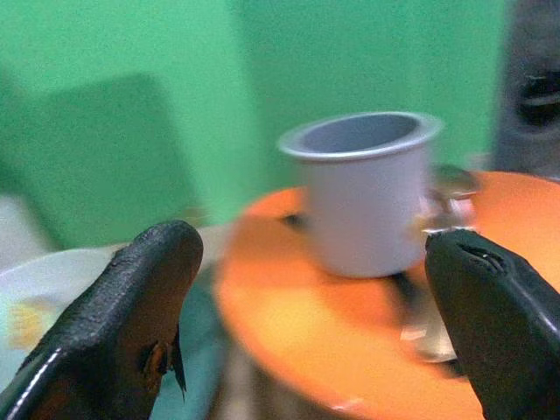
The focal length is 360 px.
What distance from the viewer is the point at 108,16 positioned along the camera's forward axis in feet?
0.97

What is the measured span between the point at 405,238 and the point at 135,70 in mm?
275

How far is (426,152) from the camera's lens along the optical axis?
0.561ft

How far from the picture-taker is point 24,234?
1.091 ft

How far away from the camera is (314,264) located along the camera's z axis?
217 millimetres

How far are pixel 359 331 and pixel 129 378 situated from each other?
0.401 ft

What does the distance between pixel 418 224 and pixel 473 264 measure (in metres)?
0.11

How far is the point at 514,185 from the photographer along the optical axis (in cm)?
24.4

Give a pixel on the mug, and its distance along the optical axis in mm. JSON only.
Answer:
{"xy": [362, 188], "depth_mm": 173}

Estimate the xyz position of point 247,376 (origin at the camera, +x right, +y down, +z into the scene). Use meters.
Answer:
(-0.022, 0.102, 0.217)

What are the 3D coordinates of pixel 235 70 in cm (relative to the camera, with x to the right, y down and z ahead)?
(-4.3, -12.7, 32.3)

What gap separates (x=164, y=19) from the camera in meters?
0.30

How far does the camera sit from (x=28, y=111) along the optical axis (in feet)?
1.07

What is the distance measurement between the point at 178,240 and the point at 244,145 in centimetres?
27.9

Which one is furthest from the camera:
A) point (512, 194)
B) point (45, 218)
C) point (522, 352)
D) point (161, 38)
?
point (45, 218)

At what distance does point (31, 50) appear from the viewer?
1.000 feet

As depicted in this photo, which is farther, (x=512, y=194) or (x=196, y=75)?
(x=196, y=75)

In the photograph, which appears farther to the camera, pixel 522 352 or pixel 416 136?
pixel 416 136
